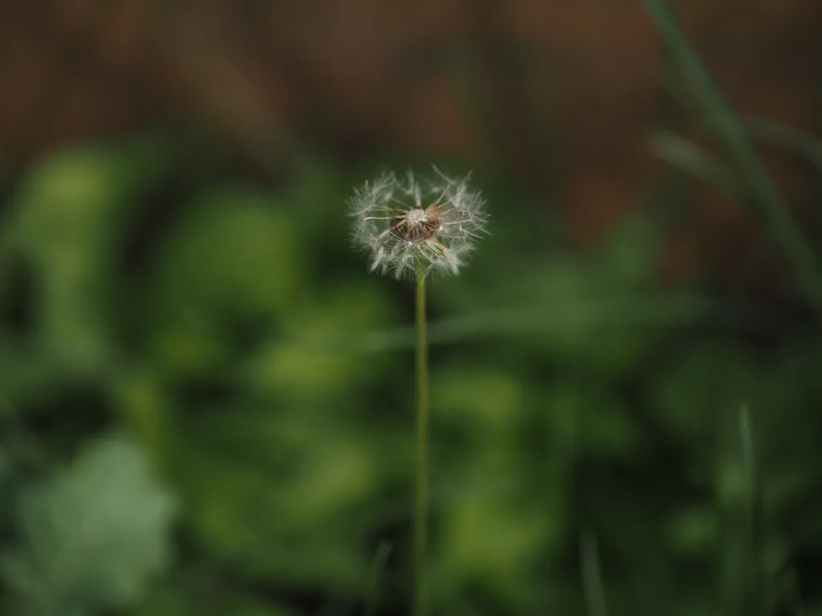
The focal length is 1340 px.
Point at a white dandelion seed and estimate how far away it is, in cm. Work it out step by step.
Position in the image: (417, 223)
Edge pixels: (355, 223), (485, 223)
Size in the image = 485 - 355 = 130 px
Real size ≈ 3.7 cm
Depth = focal length · real size / size in the image = 1340 · 3.7 / 130 = 38.1 cm
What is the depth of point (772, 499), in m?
0.516
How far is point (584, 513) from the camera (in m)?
0.541
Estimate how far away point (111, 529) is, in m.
0.503
